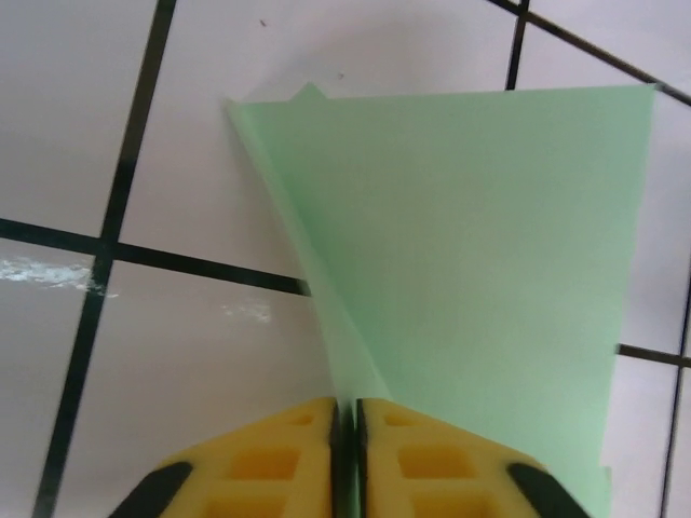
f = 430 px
Input: Give me the range from the camera to the point at (x=430, y=67). Answer in centimetres.
Output: 12.4 cm or so.
Input: does the white grid table at (x=194, y=356) exceed 4.6 cm in distance from the camera
Answer yes or no.
Output: yes
Input: Depth to the point at (x=156, y=69), please. Answer in centimetres.
Output: Looks like 9.8 cm.
Input: When you look at this photo, can you tell me which of the two, the point at (x=273, y=39) or the point at (x=671, y=29), is positioned farther away from the camera that took it?
Output: The point at (x=671, y=29) sits farther back.
Input: farther from camera: the point at (x=537, y=303) than the point at (x=478, y=459)? Answer yes or no.
Output: yes
Input: How far from the white grid table at (x=194, y=356) is the point at (x=487, y=45)? Answer in centimetres.
Output: Roughly 12.4 cm in a straight line.
